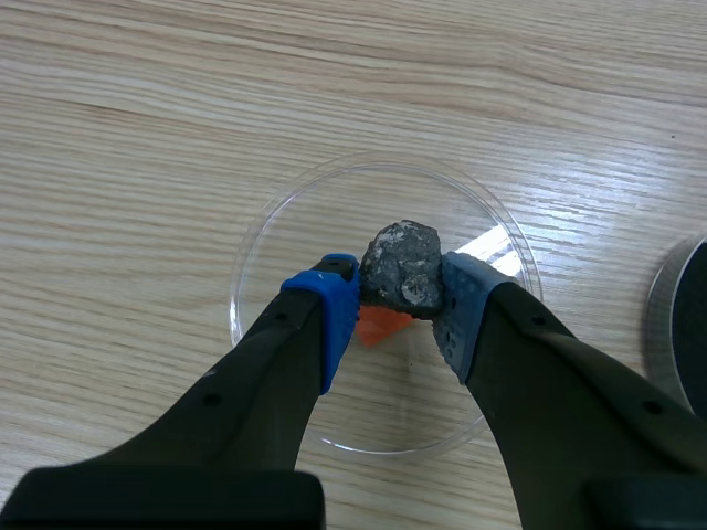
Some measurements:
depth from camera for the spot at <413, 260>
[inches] The spot at <413, 260> sits about 5.3 inches away.
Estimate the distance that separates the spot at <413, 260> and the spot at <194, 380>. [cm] Around 7.7 centimetres, point to point.
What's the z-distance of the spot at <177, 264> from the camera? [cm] Looks like 14.3 centimetres.
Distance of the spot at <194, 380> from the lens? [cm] 13.4 centimetres or so.
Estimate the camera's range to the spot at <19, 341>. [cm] Close to 13.8 centimetres.
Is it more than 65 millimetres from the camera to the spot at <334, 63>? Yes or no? Yes.
